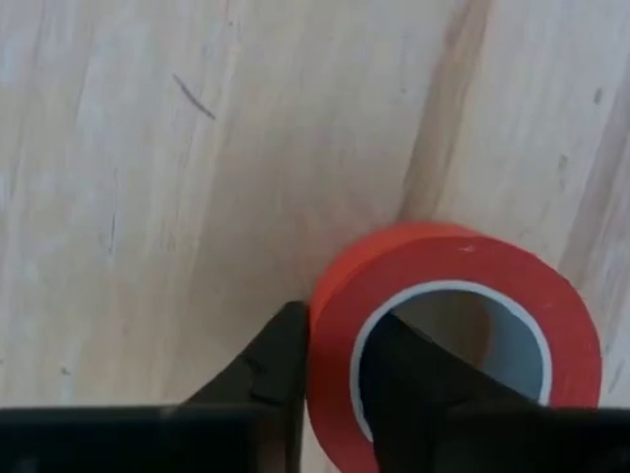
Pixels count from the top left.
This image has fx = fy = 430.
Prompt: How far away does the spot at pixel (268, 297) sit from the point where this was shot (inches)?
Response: 4.2

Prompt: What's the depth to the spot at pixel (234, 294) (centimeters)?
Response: 10.6

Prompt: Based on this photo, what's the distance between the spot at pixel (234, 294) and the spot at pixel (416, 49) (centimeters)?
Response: 7.5

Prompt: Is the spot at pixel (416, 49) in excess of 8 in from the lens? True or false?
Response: false

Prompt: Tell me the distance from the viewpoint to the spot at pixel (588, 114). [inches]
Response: 4.4

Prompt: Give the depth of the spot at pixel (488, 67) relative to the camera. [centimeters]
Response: 10.7

